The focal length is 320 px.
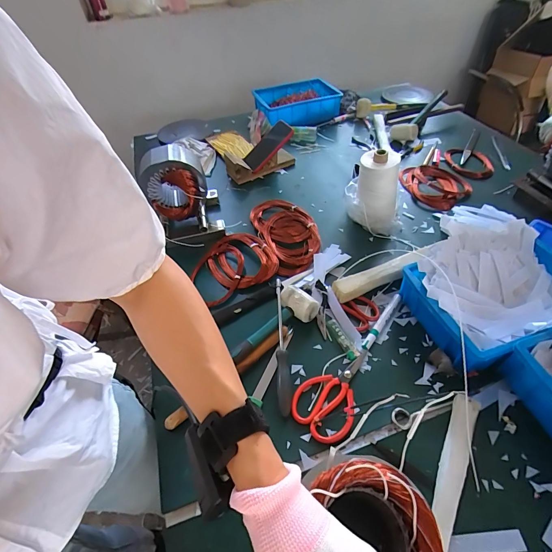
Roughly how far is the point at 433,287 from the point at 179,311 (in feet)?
1.419

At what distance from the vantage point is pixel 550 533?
1.273 feet

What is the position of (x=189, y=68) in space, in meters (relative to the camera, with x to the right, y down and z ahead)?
(-0.349, -0.838, 1.298)

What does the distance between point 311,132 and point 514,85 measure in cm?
131.7

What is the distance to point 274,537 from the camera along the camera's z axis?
20.0 centimetres

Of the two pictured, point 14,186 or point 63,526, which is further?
point 63,526

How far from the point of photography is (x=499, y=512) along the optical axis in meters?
0.404

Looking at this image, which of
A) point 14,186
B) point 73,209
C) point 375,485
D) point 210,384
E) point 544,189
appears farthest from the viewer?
point 544,189

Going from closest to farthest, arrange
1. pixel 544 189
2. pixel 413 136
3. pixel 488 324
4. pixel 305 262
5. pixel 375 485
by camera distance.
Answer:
pixel 375 485 → pixel 488 324 → pixel 305 262 → pixel 544 189 → pixel 413 136

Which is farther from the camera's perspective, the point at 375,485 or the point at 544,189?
the point at 544,189

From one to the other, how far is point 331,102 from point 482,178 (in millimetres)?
543

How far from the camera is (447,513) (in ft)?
1.300

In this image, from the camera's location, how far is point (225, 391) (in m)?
0.250

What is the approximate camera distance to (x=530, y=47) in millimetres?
1595

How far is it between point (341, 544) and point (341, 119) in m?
1.163

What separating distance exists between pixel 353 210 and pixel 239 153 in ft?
1.457

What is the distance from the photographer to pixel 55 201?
7.63 inches

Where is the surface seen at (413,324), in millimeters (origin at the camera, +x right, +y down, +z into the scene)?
(258, 91, 602)

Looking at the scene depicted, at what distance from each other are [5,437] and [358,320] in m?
0.511

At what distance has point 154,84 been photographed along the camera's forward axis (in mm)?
1282

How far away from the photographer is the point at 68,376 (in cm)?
36.2

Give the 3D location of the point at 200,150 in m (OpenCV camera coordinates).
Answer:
(-0.235, -0.393, 1.004)
